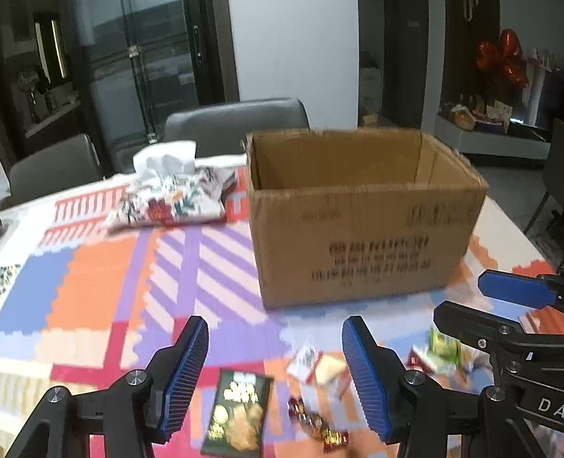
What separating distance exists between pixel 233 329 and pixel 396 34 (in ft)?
11.60

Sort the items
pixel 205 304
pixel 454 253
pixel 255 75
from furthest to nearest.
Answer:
pixel 255 75 > pixel 205 304 > pixel 454 253

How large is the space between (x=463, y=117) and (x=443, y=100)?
35.2cm

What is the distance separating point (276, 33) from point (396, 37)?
7.802ft

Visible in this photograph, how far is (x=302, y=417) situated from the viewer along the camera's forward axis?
0.21m

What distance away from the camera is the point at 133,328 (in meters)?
0.30

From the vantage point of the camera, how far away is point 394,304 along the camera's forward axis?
31.1 centimetres

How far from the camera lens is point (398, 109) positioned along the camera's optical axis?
299.8cm

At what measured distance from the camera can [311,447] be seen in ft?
0.64

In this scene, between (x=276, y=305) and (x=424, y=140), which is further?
(x=424, y=140)

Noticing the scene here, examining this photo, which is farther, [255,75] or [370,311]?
[255,75]

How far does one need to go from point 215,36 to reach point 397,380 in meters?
1.42

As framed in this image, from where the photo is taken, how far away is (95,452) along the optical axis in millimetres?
176

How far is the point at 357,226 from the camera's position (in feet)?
0.80

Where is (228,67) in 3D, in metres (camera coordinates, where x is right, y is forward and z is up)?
(-0.241, 1.185, 0.753)

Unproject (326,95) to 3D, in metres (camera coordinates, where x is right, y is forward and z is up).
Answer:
(0.224, 1.329, 0.667)

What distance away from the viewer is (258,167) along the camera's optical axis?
1.178ft

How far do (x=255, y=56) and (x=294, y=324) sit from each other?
1261 mm

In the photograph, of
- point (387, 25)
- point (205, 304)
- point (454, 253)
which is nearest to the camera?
point (454, 253)

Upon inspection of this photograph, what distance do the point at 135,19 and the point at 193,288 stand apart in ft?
4.74

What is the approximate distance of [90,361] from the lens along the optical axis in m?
0.26

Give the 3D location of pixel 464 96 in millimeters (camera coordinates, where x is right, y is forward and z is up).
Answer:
(1632, 2032, 1211)

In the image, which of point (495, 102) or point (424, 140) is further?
point (495, 102)
